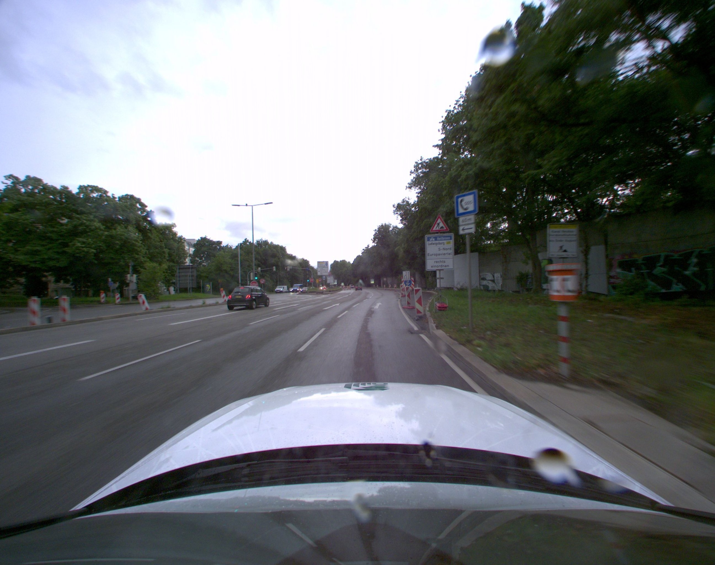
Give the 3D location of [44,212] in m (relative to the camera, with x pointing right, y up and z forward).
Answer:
(-42.63, 9.13, 35.90)

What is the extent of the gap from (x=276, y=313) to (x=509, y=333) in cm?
1096

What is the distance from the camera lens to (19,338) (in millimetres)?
8022

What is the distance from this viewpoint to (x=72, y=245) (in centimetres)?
3462

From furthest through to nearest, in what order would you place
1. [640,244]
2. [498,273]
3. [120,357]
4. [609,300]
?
[498,273], [640,244], [609,300], [120,357]

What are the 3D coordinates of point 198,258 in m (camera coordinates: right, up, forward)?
(-46.91, 6.46, 76.38)

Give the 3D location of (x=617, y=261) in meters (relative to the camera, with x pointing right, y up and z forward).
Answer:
(13.31, 1.02, 13.99)

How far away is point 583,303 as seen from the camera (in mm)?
9959

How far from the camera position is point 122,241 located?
38009 millimetres

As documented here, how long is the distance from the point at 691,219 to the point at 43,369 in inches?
867

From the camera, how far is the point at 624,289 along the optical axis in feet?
37.5

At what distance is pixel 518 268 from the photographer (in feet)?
75.2

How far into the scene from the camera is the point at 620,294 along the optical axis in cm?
1014

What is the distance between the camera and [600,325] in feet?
22.8

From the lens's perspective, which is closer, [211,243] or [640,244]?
[640,244]

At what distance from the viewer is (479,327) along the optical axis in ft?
24.0

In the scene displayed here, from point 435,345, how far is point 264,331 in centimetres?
528

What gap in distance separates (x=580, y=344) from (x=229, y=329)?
9.68 meters

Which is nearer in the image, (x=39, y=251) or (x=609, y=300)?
(x=609, y=300)

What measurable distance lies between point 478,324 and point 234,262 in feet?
231

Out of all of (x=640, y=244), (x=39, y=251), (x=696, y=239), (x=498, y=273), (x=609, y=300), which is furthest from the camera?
(x=39, y=251)

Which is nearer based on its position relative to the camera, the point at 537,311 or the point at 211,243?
the point at 537,311

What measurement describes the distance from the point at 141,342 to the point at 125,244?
42.5m
